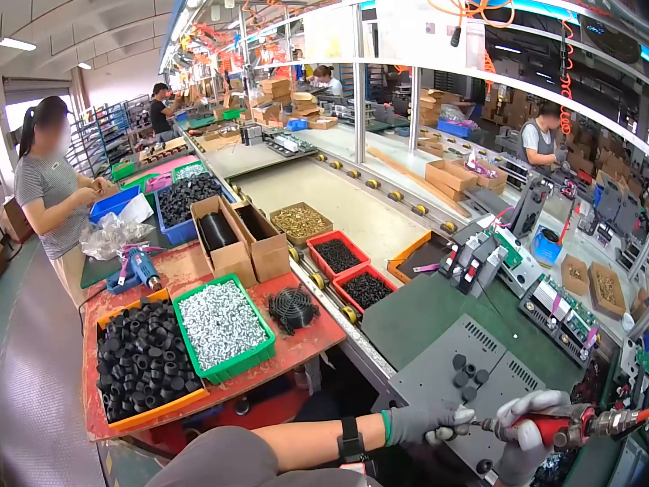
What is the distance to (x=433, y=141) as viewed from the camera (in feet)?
5.962

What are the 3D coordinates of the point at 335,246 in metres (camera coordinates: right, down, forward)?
(0.037, 0.009, 0.896)

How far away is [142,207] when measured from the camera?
3.165 feet

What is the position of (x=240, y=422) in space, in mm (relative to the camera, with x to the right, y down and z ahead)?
(-278, 629, 746)

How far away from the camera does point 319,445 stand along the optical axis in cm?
29.6

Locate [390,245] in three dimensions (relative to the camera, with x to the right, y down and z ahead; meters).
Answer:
(0.237, 0.007, 0.945)

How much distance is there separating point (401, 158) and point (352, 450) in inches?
59.92

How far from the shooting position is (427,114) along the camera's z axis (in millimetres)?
2000

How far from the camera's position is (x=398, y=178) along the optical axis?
1.180 metres

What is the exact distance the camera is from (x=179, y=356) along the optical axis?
479 millimetres

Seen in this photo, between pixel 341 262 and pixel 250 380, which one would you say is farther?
pixel 341 262

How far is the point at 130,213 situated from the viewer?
0.958 m

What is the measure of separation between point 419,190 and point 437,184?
3.33 inches

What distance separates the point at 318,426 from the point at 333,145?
4.960 feet

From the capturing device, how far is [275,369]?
515mm

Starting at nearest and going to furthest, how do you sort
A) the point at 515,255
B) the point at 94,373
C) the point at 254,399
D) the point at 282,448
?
the point at 282,448, the point at 94,373, the point at 515,255, the point at 254,399

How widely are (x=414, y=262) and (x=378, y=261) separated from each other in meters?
0.128

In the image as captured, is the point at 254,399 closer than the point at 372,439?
No

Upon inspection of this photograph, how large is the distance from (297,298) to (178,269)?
1.436ft

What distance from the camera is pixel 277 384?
0.834m

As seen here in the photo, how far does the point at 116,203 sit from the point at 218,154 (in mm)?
772

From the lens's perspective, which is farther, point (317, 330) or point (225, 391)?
point (317, 330)

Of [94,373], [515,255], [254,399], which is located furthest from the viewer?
[254,399]
